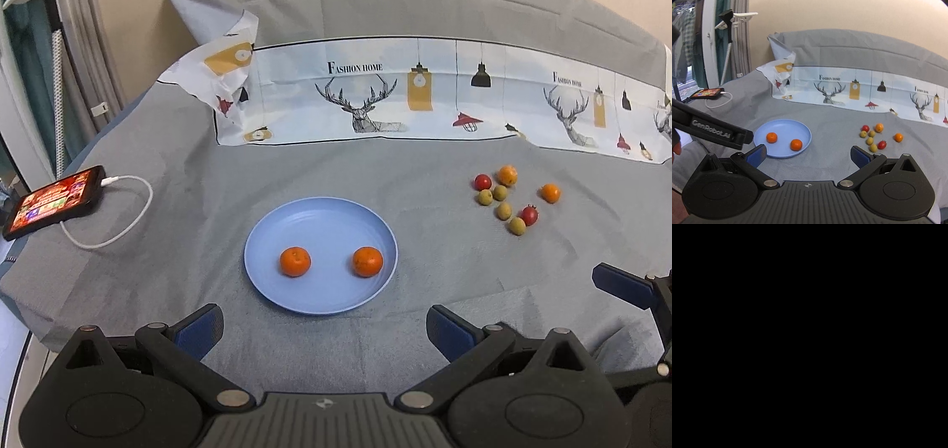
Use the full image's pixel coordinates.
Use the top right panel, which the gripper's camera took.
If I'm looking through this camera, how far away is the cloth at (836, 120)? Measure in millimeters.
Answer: 555 millimeters
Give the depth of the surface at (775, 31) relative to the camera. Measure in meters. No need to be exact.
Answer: 0.88 meters
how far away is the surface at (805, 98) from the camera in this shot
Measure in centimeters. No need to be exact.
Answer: 75 centimeters
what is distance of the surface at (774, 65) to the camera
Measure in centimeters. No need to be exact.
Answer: 72 centimeters
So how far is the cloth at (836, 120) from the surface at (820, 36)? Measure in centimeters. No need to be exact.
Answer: 52 centimeters
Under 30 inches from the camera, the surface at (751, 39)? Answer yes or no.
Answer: no
